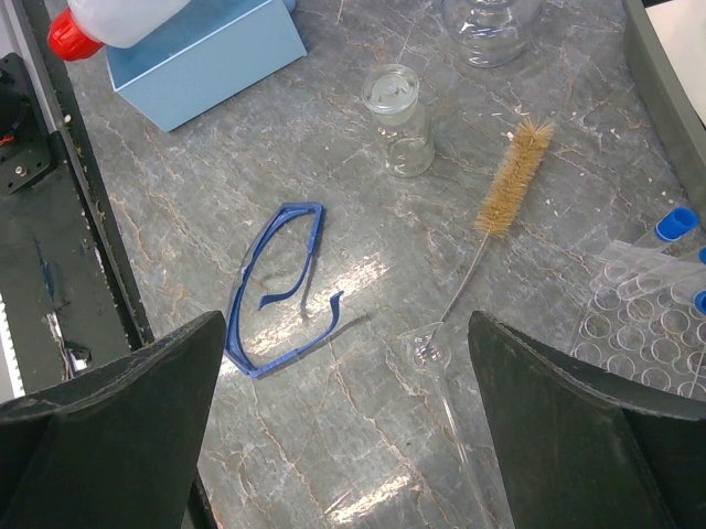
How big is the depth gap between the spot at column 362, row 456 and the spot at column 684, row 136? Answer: 0.054m
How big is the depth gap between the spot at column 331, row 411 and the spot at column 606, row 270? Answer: 0.049m
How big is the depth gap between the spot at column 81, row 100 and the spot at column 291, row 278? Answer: 0.126m
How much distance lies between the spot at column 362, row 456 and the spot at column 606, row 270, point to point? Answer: 0.210m
